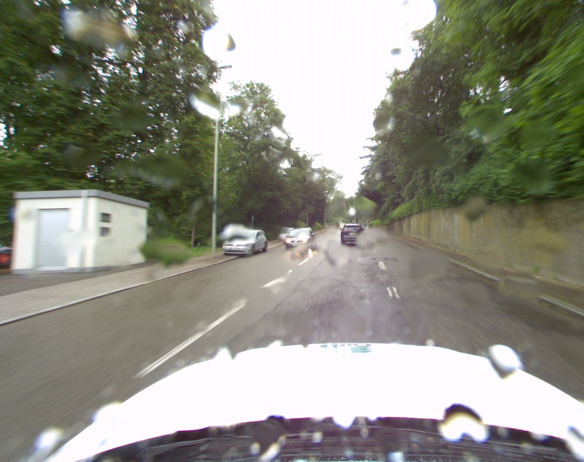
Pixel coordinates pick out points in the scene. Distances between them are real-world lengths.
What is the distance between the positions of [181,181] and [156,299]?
14.9 metres

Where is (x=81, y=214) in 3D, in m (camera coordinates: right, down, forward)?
(-7.74, -0.65, 13.42)

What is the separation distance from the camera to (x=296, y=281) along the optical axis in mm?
8657

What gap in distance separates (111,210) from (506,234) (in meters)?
14.9

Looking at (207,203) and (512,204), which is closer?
(512,204)

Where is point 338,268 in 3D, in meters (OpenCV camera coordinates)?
(1.67, 1.27, 10.81)

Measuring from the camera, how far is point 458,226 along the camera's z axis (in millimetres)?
14856

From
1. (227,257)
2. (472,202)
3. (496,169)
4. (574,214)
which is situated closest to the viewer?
(574,214)

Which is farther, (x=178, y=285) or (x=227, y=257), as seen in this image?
(x=227, y=257)

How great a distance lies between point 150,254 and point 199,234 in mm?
28939

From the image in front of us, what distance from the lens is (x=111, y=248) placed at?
46.2ft

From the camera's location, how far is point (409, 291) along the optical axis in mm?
6846

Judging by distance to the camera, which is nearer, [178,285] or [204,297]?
[204,297]

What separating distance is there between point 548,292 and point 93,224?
14.7m

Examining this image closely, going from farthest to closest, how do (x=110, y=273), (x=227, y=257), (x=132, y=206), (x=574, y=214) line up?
1. (x=227, y=257)
2. (x=132, y=206)
3. (x=110, y=273)
4. (x=574, y=214)

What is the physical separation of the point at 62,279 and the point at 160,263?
4.22 m

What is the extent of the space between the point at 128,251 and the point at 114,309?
8.63 m

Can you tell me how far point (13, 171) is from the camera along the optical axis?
1817 centimetres

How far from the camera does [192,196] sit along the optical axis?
78.9 feet

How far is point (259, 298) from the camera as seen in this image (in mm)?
6804

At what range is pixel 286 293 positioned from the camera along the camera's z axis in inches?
291

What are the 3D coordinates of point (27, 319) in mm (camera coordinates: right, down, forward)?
(-4832, 1616, 6882)

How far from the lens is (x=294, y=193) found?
37.9 m
